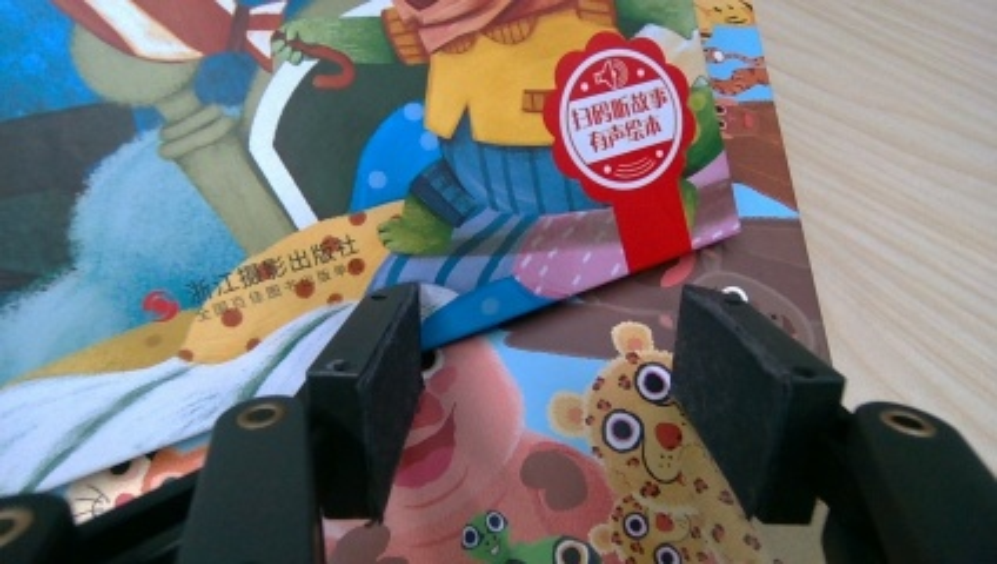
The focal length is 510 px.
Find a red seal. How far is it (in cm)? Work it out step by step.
Position in the image: (617, 116)
Opposite edges: (598, 37), (658, 261)
Apparent size = sqrt((658 - 598)^2 + (261 - 37)^2) = 232 px
True size ≈ 5.2 cm
Depth = focal length * true size / apparent size = 510 * 5.2 / 232 = 11.4 cm
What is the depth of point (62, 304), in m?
0.100
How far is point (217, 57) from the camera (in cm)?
9.1
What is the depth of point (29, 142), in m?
0.086
